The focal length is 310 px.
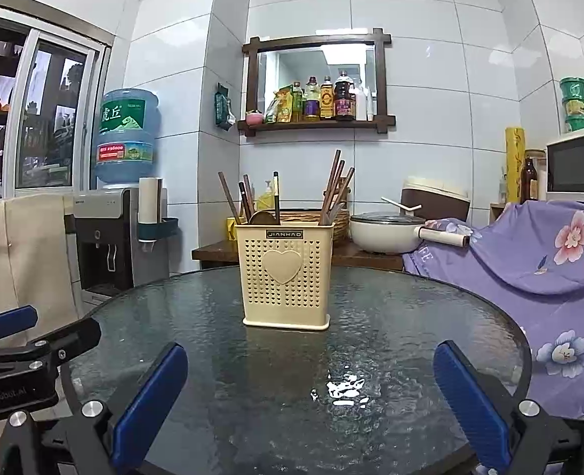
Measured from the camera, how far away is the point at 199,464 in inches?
7.23

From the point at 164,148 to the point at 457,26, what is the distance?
63.77 inches

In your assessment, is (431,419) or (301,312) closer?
(431,419)

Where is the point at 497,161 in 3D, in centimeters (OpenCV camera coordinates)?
(101.1, -39.6, 125.1)

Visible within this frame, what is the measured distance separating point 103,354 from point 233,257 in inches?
31.65

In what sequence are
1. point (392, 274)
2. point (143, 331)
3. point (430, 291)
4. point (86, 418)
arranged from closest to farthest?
point (86, 418)
point (143, 331)
point (430, 291)
point (392, 274)

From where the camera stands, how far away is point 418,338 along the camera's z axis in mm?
404

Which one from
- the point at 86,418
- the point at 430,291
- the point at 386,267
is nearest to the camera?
the point at 86,418

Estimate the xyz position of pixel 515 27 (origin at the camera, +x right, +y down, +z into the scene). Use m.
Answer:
(1.136, -1.129, 0.996)

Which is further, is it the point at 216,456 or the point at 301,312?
the point at 301,312

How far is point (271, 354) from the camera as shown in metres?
0.378

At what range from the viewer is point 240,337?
1.398 ft

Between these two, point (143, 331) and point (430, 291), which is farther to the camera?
point (430, 291)

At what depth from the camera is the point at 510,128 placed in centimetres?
106.8

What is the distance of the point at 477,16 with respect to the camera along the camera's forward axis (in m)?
1.143

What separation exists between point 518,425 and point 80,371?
1.375 ft

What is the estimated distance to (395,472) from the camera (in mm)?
171

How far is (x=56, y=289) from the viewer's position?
987mm

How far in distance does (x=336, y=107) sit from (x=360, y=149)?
23.8 centimetres

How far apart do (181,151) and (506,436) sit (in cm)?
134.1

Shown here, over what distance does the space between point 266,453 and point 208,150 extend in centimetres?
125.7

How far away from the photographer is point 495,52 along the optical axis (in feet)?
3.792

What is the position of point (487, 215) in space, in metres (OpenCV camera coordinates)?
(0.961, -0.120, 1.296)
